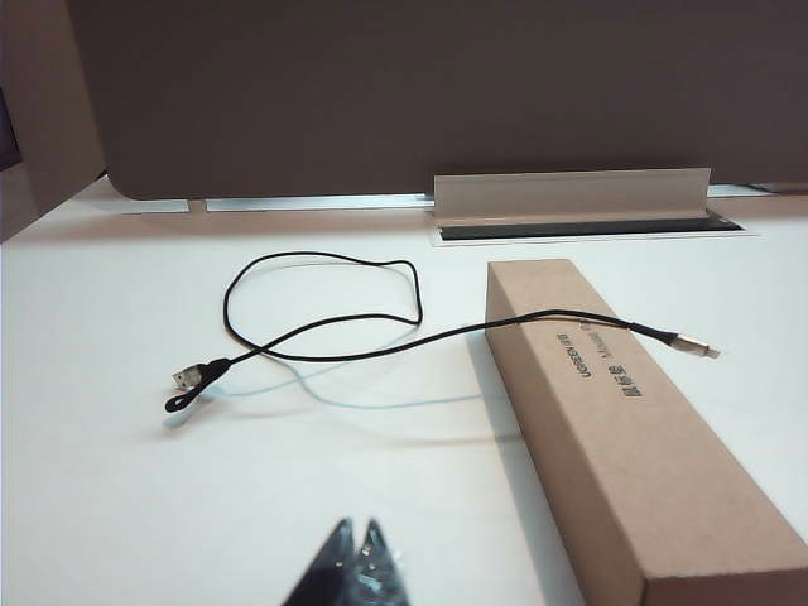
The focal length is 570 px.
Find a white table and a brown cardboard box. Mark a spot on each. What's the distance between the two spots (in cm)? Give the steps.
White table: at (126, 479), depth ~ 33.5 cm
Brown cardboard box: at (620, 431), depth ~ 26.7 cm
Offset across the image ~ 26.6 cm
Depth offset = 33.5 - 26.7 = 6.8 cm
Distance = sqrt(offset across the image**2 + depth offset**2) = sqrt(26.6**2 + 6.8**2) = 27.5 cm
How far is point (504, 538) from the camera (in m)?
0.295
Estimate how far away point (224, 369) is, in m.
0.396
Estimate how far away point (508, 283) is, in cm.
41.6
